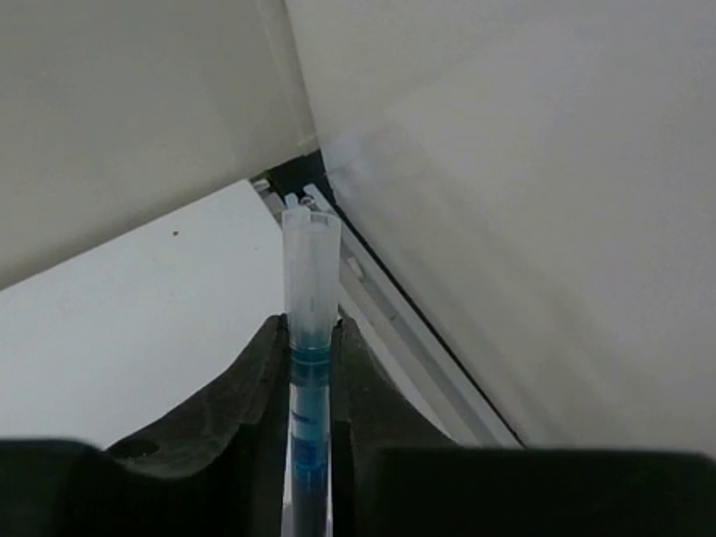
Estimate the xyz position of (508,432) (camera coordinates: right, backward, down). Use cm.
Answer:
(9.2, -39.7, 10.1)

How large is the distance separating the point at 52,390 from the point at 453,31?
31.5cm

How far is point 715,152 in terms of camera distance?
0.16 metres

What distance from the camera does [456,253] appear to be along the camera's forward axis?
1.165 ft

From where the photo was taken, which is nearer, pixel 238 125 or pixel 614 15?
pixel 614 15

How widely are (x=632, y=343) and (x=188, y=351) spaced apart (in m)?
0.26

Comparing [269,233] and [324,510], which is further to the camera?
[269,233]

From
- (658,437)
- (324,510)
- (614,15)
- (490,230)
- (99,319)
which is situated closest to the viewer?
(324,510)

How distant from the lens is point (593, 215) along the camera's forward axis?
222 millimetres

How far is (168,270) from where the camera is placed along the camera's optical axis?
0.43m

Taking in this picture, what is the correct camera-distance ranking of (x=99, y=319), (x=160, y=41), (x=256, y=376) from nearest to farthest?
(x=256, y=376) < (x=160, y=41) < (x=99, y=319)

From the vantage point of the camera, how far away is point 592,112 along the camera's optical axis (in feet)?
0.64

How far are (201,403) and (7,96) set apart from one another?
0.33 m

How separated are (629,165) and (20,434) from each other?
0.36 m

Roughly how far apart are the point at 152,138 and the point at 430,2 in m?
0.24

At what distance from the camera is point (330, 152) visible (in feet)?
1.56

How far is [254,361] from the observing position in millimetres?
116

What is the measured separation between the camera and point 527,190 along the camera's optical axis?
25.2cm

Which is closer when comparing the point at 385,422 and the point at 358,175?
the point at 385,422

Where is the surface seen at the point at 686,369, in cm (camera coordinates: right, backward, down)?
(11.1, -21.8, 3.4)

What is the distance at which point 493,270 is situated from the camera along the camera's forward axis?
0.32 m

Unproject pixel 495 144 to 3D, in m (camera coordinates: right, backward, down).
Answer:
(0.055, -0.257, -0.050)

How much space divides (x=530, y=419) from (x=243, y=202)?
0.25 meters
